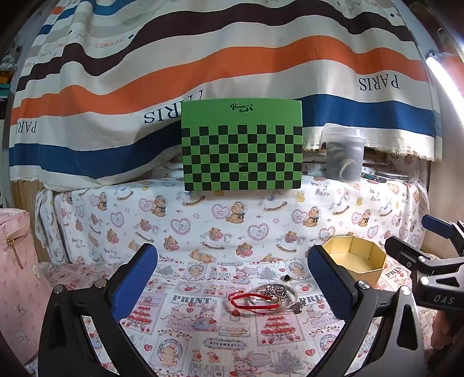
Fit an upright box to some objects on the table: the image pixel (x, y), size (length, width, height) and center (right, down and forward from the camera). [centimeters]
- red braided bracelet: [232, 297]; [6.7, 3.9, 2.3]; [2.2, 14.3, 18.9] cm

